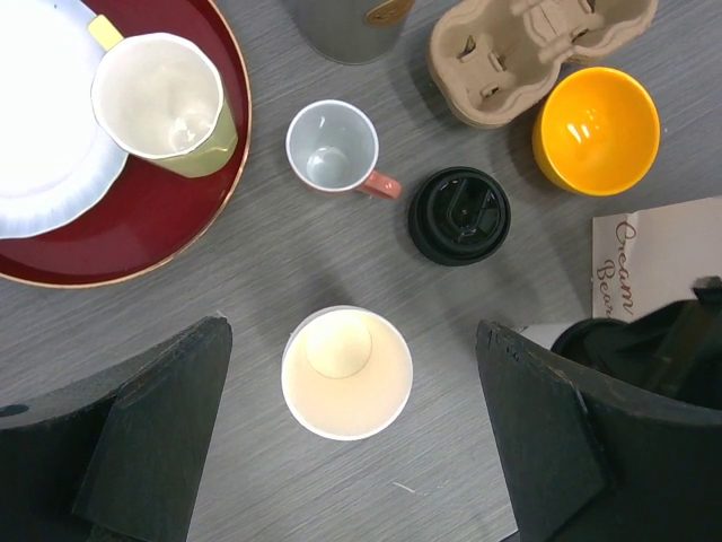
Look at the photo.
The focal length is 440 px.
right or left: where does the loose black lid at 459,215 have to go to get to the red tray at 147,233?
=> Left
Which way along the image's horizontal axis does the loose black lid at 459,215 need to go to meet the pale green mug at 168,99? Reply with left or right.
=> Left
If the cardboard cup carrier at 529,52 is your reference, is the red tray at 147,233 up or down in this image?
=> Down
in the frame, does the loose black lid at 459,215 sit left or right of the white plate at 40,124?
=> Right
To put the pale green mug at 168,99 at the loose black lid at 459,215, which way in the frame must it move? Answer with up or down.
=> Down
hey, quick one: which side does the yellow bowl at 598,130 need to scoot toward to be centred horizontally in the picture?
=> Left
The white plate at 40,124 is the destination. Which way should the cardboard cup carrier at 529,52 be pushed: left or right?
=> Left
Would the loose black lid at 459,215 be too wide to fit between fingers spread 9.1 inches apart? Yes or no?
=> No
